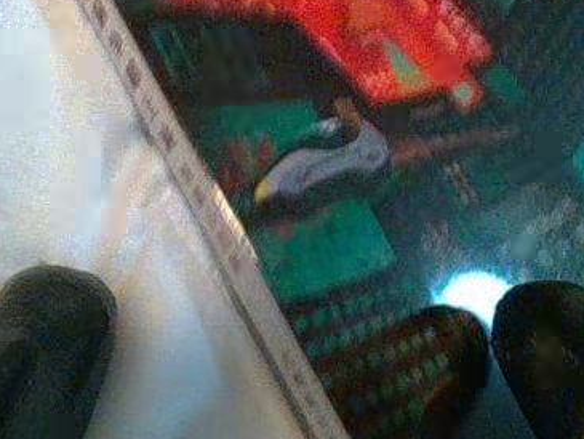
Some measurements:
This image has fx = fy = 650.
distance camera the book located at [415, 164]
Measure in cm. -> 11.3 cm.
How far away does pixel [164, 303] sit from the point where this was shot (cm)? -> 10.1 cm, roughly.
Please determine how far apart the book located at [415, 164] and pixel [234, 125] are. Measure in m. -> Looks like 0.032 m.
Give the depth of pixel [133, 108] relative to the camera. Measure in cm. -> 10.7 cm, roughly.
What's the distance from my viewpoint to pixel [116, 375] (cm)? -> It's 9.6 cm away.
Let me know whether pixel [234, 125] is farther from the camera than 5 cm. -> yes
